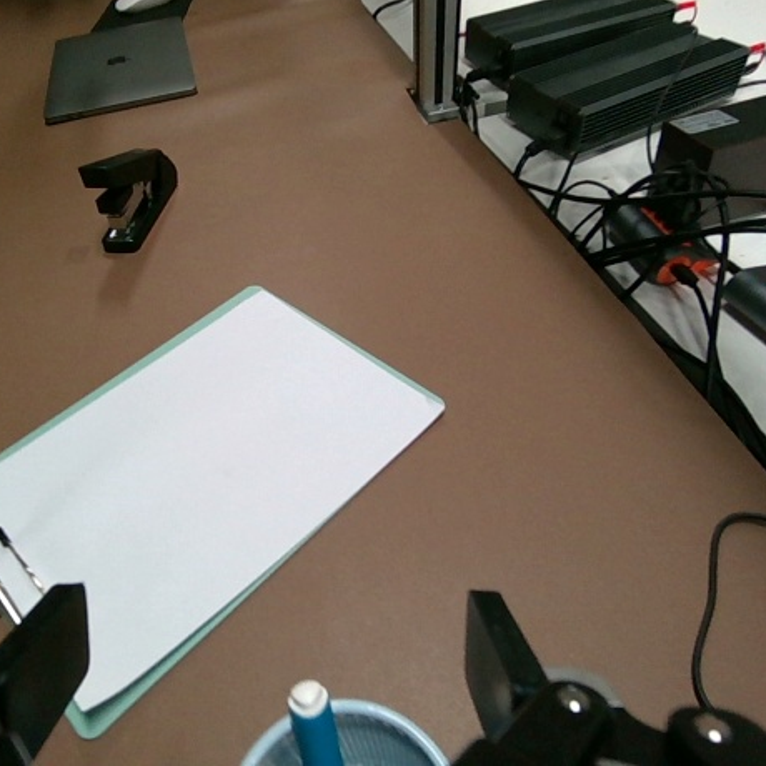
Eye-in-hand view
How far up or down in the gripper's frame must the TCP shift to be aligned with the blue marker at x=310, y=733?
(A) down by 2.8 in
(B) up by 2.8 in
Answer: (A)
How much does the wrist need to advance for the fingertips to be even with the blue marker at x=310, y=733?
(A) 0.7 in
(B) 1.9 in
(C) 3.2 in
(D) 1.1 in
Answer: (B)
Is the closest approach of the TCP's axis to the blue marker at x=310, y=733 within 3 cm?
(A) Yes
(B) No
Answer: (B)
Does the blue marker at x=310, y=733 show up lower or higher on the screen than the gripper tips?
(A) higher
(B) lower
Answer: (B)
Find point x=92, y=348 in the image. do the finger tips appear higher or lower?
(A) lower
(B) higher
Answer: (A)
